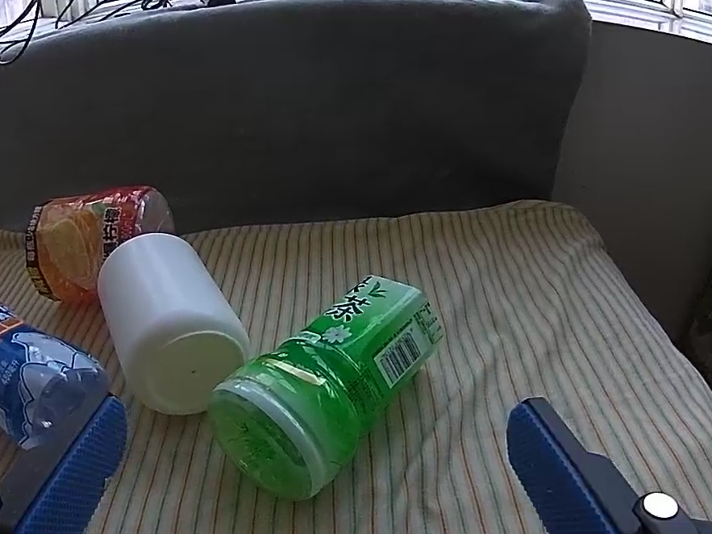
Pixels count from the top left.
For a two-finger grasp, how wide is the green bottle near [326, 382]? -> Around 5.6 cm, I'd say.
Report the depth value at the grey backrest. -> 43.1 cm or so.
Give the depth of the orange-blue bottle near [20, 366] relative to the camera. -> Looks like 21.4 cm.
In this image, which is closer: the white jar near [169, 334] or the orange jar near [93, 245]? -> The nearer one is the white jar.
